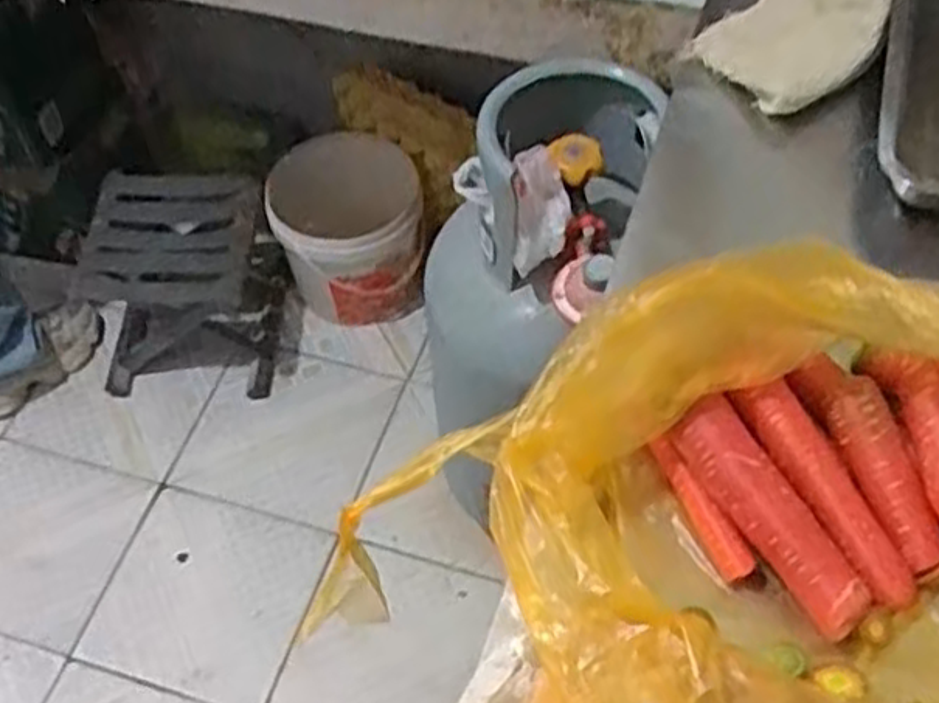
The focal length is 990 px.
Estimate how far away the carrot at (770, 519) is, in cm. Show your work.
Edge pixels: (690, 411), (854, 630)
Physical size ≈ 15.7 cm
Size in pixels = √((854 − 690)² + (630 − 411)²) = 274 px
Distance from the camera = focal length × physical size / size in pixels = 990 × 15.7 / 274 = 56.7 cm
